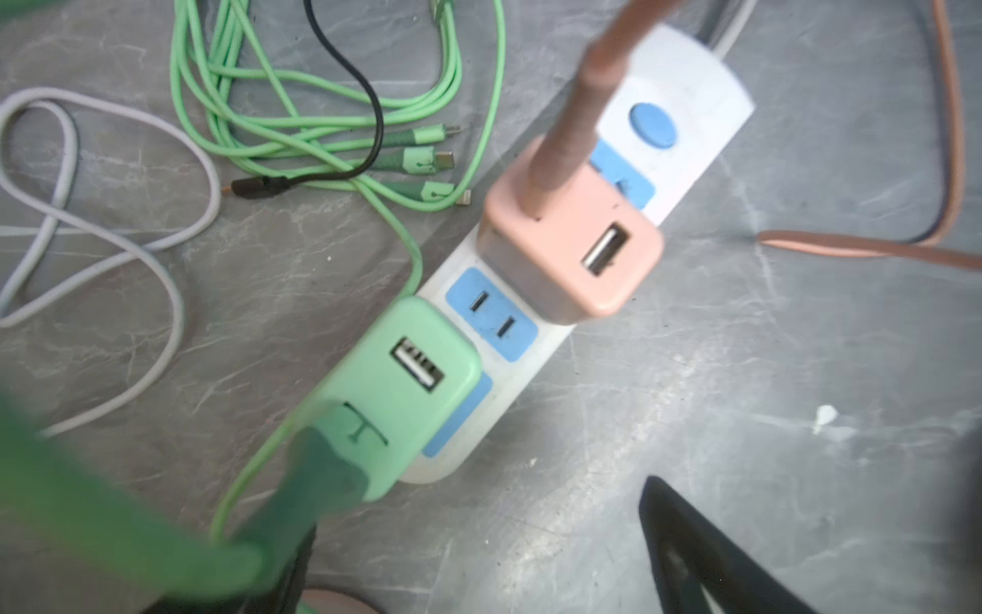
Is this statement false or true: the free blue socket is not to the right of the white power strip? true
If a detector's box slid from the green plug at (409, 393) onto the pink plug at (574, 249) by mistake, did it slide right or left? right
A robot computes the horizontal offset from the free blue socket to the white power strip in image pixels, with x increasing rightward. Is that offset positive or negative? positive
